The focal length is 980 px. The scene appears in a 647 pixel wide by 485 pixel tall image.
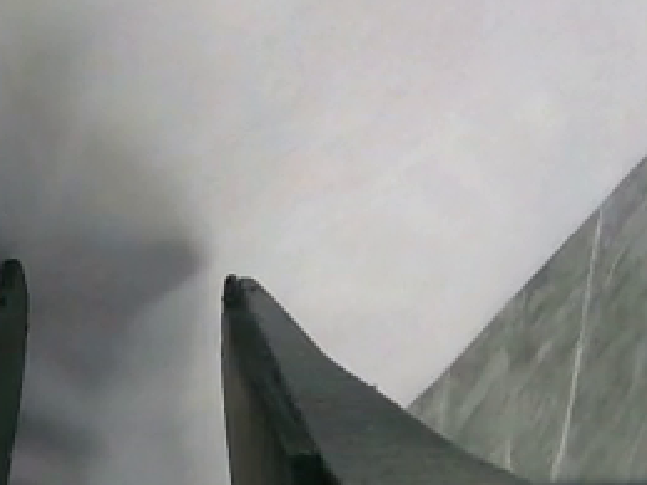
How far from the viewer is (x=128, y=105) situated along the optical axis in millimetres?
146

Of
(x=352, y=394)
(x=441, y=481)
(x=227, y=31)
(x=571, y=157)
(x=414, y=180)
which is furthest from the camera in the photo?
(x=571, y=157)

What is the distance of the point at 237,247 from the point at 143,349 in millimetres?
24

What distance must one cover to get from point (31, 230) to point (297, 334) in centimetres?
4.8

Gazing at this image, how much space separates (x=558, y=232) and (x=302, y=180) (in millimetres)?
79

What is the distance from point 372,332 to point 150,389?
50mm

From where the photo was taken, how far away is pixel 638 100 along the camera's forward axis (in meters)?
0.240

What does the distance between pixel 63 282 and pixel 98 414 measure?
24 millimetres

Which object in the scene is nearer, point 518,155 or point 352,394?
point 352,394

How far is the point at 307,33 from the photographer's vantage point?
0.170 meters

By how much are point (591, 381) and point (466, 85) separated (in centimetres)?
18.1

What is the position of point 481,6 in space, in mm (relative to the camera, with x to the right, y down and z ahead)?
(31, -47, 199)

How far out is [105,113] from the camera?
0.473 feet

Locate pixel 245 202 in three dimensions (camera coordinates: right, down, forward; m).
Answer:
(-0.014, -0.007, 0.167)

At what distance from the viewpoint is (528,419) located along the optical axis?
32.2cm

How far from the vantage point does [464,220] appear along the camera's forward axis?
0.206 meters

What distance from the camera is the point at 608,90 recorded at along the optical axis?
0.231 meters

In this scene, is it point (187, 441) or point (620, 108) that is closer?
point (187, 441)

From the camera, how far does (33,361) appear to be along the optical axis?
14.9 centimetres

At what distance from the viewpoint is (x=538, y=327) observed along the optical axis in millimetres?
312

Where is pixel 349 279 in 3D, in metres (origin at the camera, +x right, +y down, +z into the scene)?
(0.004, 0.007, 0.188)

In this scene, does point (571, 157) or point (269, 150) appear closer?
point (269, 150)

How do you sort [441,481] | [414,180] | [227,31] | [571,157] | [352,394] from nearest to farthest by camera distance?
1. [441,481]
2. [352,394]
3. [227,31]
4. [414,180]
5. [571,157]
